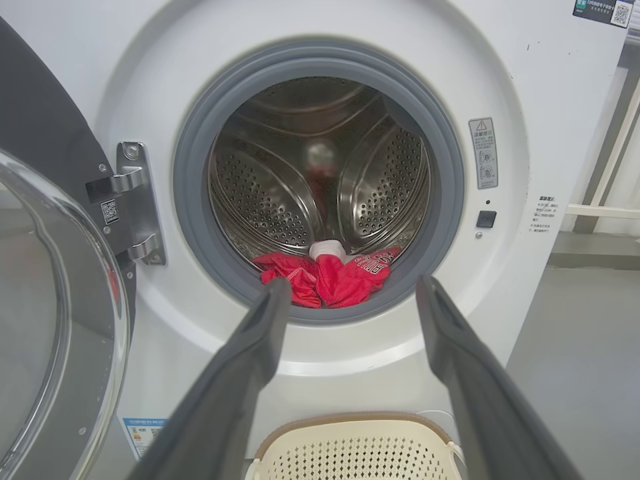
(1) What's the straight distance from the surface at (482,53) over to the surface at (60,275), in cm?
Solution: About 40.6 cm
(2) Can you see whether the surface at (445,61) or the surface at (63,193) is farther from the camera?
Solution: The surface at (445,61)
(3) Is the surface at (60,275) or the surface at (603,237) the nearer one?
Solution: The surface at (60,275)
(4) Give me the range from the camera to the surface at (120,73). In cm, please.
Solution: About 29.5 cm
